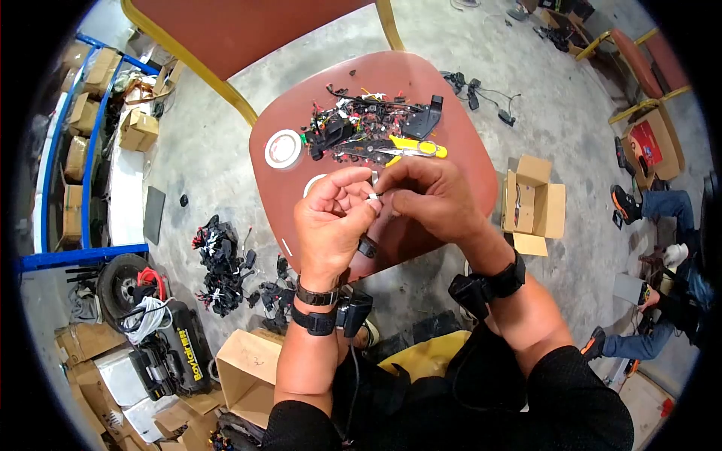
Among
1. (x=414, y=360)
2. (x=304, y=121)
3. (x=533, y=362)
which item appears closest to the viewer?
(x=533, y=362)

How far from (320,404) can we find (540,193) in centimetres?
89.5

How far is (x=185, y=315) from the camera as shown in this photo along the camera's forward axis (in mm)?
787

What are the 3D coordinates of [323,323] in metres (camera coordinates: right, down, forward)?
(-0.054, 0.116, 0.265)

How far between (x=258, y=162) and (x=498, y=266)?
0.419 meters

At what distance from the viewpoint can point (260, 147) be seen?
380mm

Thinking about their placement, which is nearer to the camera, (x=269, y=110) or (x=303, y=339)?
(x=303, y=339)

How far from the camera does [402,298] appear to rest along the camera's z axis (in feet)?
2.593

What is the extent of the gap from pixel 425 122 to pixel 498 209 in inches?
22.97

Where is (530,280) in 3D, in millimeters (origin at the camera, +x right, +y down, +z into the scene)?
(207, 65, 235)

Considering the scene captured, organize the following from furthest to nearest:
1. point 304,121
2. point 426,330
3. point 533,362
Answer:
point 426,330, point 304,121, point 533,362

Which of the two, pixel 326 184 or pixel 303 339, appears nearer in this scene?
pixel 326 184

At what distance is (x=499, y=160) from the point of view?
0.747m

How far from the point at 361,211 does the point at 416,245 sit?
132 mm

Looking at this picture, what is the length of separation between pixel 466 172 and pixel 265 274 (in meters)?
0.828

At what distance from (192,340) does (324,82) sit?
1.241 metres

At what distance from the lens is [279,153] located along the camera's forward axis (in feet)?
1.206

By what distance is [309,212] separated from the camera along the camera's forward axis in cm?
23.0

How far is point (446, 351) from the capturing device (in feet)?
1.627

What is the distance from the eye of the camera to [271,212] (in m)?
0.381

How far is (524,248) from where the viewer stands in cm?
61.0

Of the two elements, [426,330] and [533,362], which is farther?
[426,330]

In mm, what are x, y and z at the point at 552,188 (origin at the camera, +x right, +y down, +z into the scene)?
(642, -141, 599)
